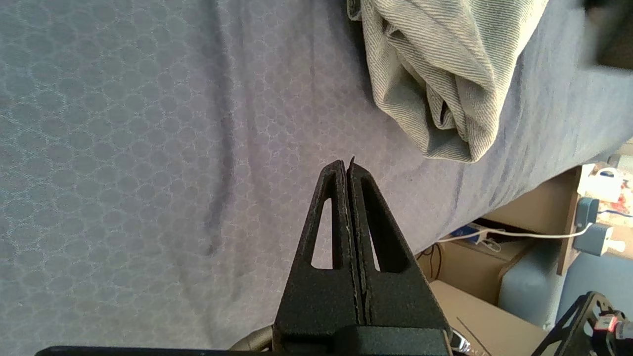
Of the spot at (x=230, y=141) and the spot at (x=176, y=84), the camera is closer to the spot at (x=176, y=84).
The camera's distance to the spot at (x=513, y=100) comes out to 0.365m.
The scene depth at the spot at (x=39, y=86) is 0.116m.
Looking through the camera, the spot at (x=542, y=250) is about 1.261m away.
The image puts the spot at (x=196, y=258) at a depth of 0.170m.
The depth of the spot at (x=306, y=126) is 0.201m.
